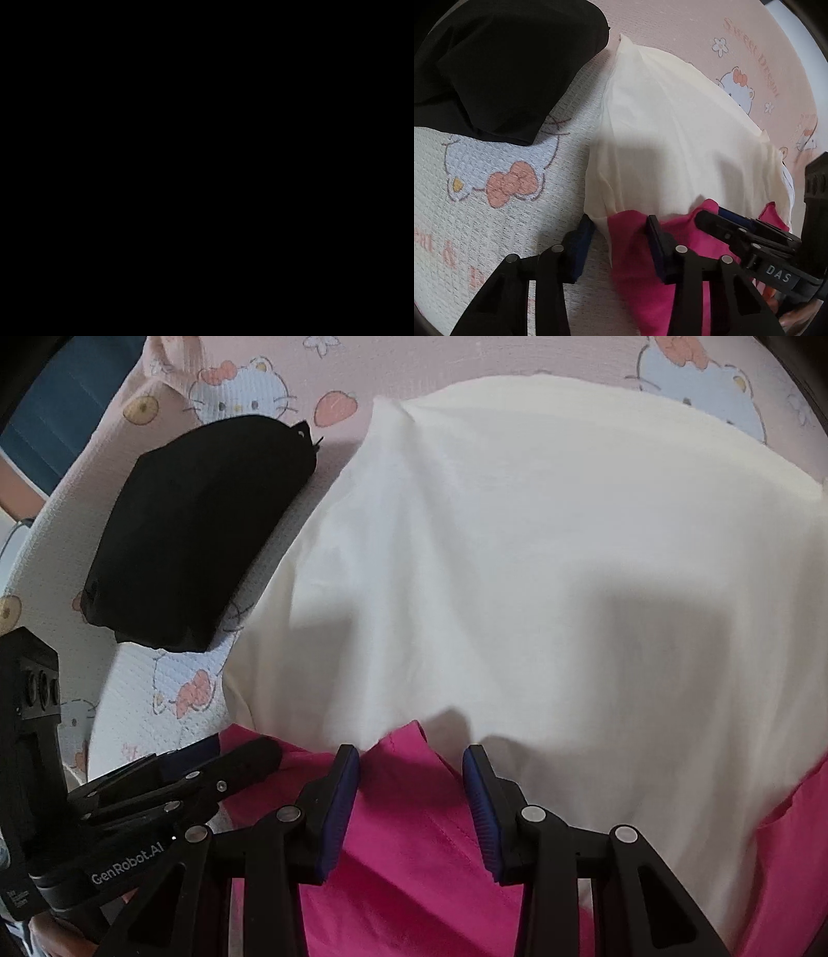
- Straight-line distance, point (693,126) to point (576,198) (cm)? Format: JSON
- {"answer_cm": 19.1}
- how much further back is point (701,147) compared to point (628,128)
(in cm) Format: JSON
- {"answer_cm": 4.7}
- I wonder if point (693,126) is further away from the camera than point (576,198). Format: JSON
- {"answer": true}
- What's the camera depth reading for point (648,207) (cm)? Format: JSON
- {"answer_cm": 14.7}
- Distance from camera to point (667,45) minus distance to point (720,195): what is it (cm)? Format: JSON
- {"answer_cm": 6.6}
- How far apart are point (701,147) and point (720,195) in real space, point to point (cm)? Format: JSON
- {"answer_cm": 7.6}
